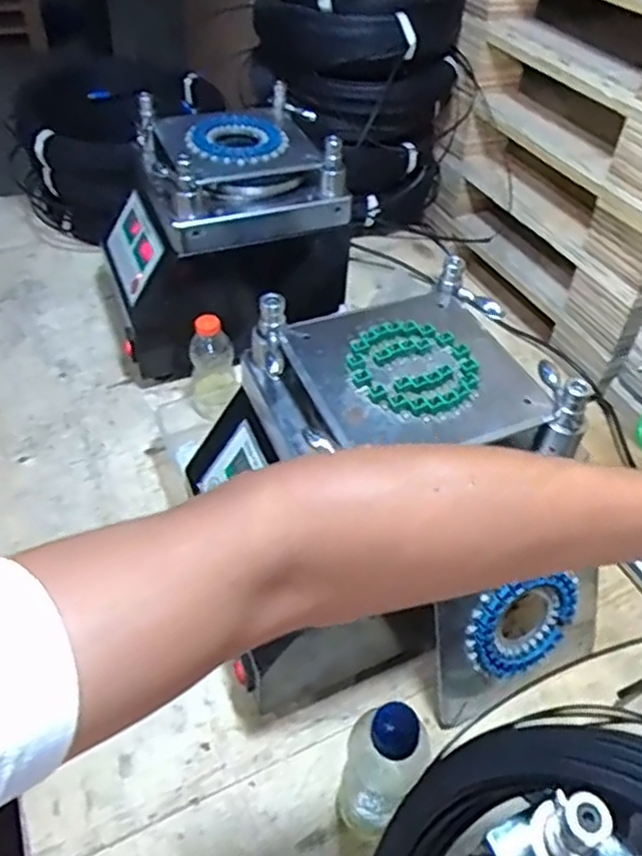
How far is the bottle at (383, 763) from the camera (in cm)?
49.4
